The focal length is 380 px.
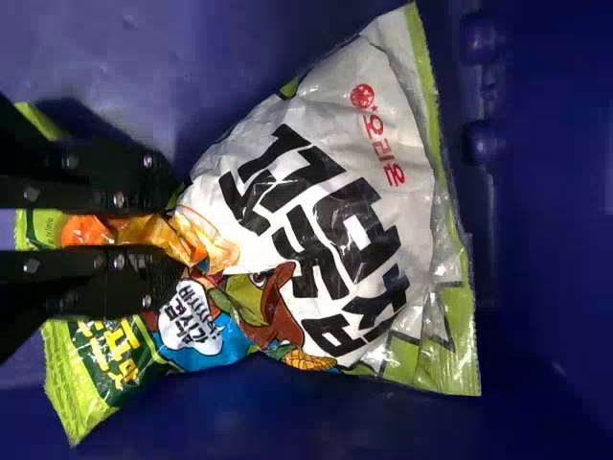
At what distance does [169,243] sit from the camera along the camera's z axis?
136 millimetres

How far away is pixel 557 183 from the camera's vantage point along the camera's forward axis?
150 mm

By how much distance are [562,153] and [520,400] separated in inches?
4.29

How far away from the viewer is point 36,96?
18.2cm

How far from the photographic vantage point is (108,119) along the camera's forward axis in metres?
0.187

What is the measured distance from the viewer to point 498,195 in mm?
188

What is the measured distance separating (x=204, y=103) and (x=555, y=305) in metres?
0.188

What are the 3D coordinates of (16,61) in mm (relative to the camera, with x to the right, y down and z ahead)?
(-140, -79, 178)

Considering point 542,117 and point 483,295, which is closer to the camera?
point 542,117

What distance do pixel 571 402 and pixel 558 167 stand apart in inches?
3.98

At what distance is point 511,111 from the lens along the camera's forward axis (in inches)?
6.57

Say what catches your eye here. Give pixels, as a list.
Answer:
- crinkly snack bag (335,219)

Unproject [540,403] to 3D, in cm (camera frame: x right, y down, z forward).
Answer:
(10.2, 7.8, 16.5)

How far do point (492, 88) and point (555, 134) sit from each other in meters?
0.043

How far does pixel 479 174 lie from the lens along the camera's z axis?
193mm

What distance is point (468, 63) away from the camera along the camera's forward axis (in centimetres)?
18.0
